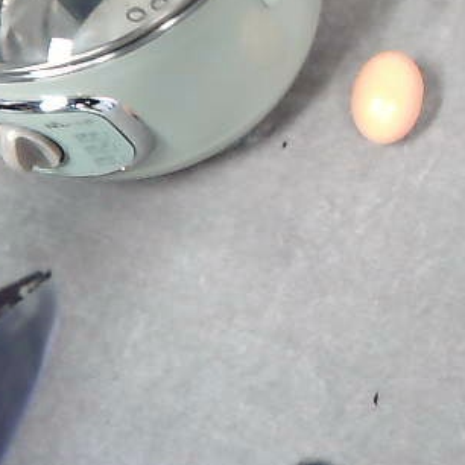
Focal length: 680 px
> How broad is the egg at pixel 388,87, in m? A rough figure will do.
It measures about 0.04 metres.
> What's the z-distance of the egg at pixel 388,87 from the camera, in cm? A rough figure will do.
The egg at pixel 388,87 sits about 40 centimetres away.
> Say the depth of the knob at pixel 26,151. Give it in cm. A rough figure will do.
The knob at pixel 26,151 sits about 37 centimetres away.
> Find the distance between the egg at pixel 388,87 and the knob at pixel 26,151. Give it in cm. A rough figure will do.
About 20 centimetres.
